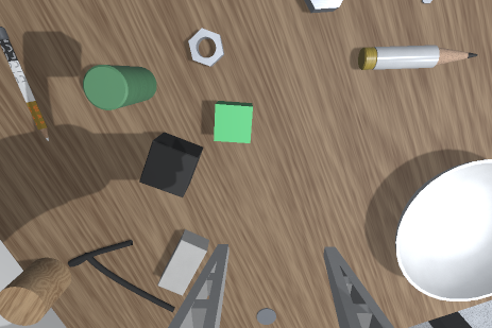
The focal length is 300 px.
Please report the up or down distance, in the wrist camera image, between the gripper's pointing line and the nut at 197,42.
5.4 centimeters up in the tool frame.
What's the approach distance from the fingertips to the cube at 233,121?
Roughly 15.7 centimeters ahead of the tips.
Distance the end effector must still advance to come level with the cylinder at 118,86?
It's 11.7 centimeters.
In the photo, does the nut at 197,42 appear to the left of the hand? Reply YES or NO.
YES.
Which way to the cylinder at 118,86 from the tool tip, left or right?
Pretty sure it's left.
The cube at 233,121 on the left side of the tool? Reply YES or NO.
YES.
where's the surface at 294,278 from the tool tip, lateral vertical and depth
3.3 centimeters right, 18.3 centimeters down and 16.3 centimeters forward to get there.
